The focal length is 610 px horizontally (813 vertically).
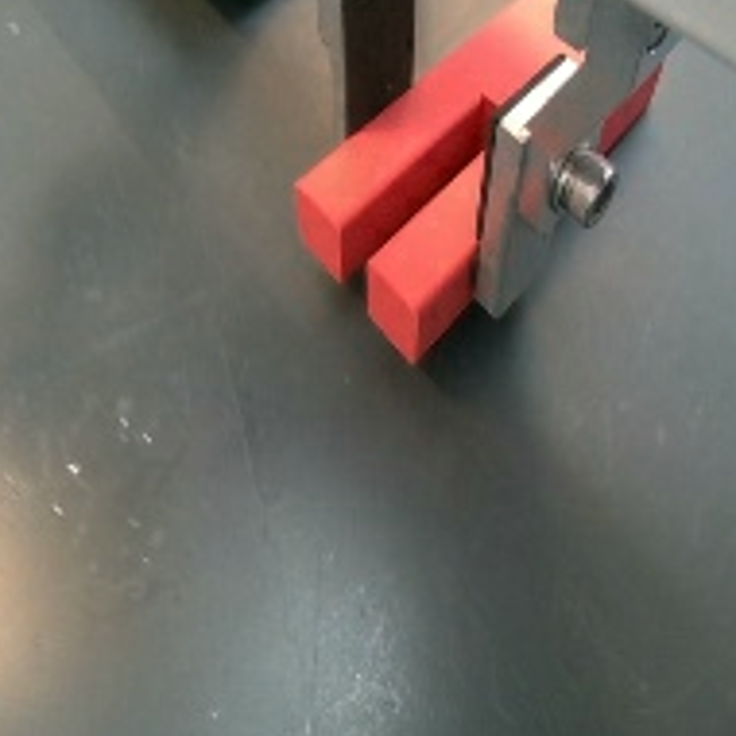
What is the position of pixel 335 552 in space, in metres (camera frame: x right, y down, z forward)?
(-0.007, 0.029, 0.132)

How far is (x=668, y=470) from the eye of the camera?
132 millimetres

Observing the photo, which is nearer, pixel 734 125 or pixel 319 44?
pixel 734 125

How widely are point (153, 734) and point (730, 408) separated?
13.4 cm

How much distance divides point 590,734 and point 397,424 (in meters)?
0.061

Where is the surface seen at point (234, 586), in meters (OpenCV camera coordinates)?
(-0.028, 0.035, 0.131)

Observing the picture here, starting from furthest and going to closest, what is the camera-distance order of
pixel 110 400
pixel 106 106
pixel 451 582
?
pixel 106 106, pixel 110 400, pixel 451 582

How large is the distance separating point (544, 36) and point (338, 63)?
0.062 m

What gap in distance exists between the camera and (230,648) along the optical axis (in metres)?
0.127

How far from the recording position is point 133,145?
0.183 meters

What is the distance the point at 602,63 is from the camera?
96mm

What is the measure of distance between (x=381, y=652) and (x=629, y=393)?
0.072 m

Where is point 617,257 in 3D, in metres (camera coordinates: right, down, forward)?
(0.065, -0.021, 0.153)

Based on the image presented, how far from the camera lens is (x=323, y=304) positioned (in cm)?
15.6

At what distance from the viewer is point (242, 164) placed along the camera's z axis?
176 mm

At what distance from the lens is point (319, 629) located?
0.127 meters

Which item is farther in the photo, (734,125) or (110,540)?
(734,125)

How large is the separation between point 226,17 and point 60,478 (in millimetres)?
125

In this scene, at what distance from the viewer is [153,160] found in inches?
7.09

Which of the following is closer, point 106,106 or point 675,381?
point 675,381

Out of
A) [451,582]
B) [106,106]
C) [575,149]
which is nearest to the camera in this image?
[575,149]

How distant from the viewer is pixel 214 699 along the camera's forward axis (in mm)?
124

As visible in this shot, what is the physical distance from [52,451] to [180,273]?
0.045 m
